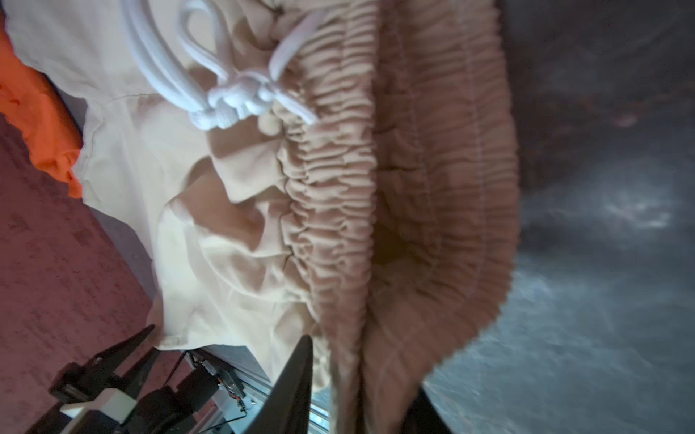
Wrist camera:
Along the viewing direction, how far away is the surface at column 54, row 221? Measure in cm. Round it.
59 centimetres
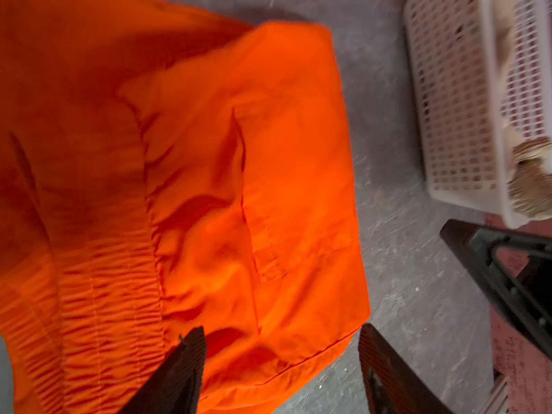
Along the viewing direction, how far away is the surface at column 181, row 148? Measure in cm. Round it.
16 centimetres
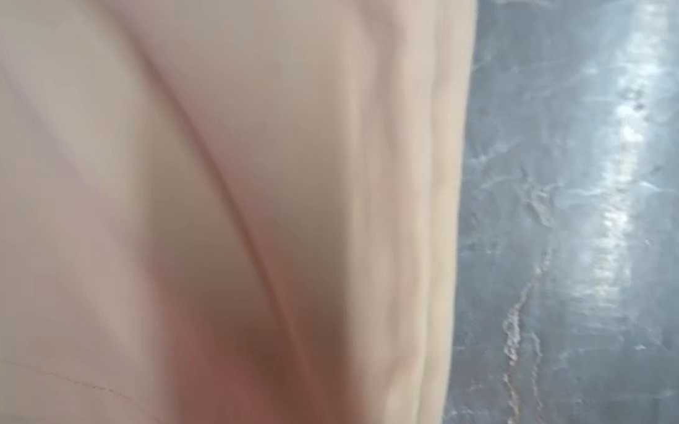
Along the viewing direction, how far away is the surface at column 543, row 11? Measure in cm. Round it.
11 centimetres
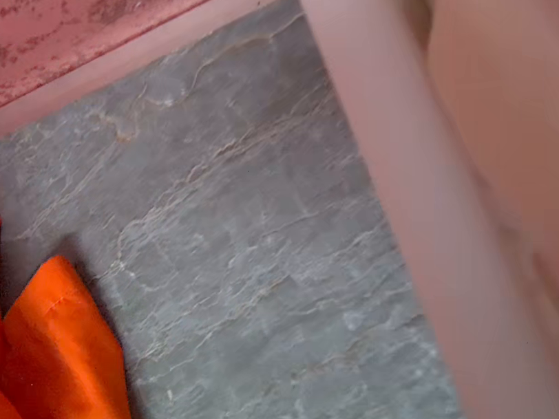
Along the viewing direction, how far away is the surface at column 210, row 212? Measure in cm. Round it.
21 centimetres
